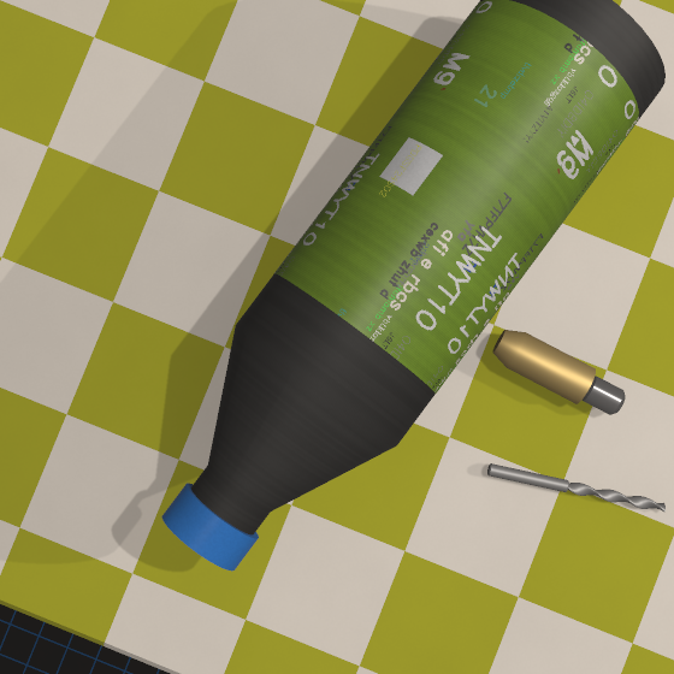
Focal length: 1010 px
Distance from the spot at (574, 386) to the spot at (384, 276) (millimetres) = 94
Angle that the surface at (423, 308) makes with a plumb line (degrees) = 68
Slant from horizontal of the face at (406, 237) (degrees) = 8
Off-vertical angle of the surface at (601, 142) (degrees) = 36
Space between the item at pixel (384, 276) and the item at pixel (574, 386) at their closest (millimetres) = 14
